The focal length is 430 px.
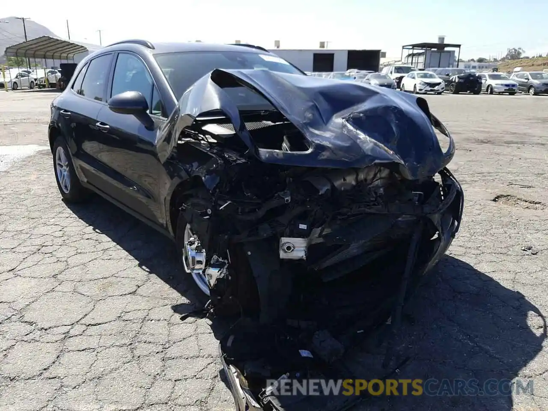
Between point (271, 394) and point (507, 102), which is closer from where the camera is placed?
point (271, 394)

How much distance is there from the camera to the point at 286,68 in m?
4.39

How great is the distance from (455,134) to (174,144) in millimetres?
9560

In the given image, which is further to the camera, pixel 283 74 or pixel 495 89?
pixel 495 89

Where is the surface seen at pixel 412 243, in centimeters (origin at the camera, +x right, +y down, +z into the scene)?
(81, 22, 253)

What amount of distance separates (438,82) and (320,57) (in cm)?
1928

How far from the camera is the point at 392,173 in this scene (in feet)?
8.36

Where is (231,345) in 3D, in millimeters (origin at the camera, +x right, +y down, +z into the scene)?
(-238, 780, 2426)

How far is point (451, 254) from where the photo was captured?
3.96 m

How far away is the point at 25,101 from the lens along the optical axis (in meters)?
22.2

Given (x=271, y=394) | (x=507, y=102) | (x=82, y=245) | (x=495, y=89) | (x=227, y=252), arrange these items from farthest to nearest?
1. (x=495, y=89)
2. (x=507, y=102)
3. (x=82, y=245)
4. (x=227, y=252)
5. (x=271, y=394)

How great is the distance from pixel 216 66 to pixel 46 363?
2635 mm

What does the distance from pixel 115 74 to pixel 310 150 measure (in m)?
2.73

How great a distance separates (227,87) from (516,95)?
3052 cm

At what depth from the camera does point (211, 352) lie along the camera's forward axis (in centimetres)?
269

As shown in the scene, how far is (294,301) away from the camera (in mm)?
2672

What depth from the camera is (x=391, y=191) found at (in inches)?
102

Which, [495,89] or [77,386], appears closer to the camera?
[77,386]

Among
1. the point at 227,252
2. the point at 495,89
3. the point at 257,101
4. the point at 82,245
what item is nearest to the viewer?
the point at 227,252

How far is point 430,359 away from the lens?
8.62 ft

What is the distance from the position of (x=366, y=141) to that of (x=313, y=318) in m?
1.09

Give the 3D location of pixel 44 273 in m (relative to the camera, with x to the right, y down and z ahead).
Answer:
(-1.94, 0.58, 3.68)

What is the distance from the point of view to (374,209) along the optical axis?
2.37 metres
